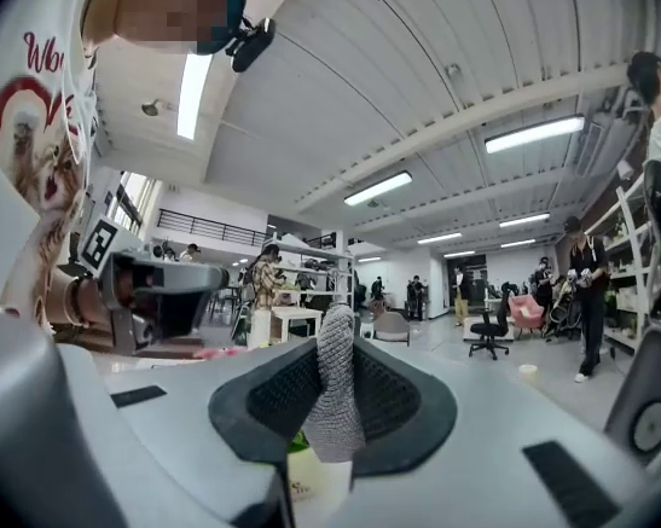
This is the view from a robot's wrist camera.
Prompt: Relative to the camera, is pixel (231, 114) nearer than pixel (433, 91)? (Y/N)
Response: N

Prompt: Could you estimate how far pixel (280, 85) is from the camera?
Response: 1.30 m

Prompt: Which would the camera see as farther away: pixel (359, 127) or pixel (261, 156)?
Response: pixel (261, 156)

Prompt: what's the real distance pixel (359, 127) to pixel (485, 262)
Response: 5.67 m

